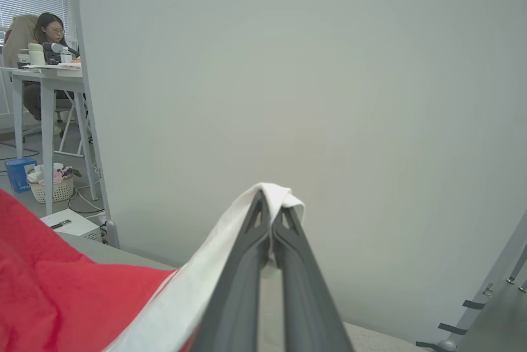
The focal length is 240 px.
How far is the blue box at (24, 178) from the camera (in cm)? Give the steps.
True span ≈ 21.5 cm
Edges: (19, 159), (27, 190)
Span in pixels = √((27 - 19)² + (190 - 159)²) = 32 px
Depth = focal length × true span / span in pixels = 240 × 21.5 / 32 = 161.2 cm
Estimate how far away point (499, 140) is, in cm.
43.7
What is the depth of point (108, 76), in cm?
72.0
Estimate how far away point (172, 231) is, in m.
0.834
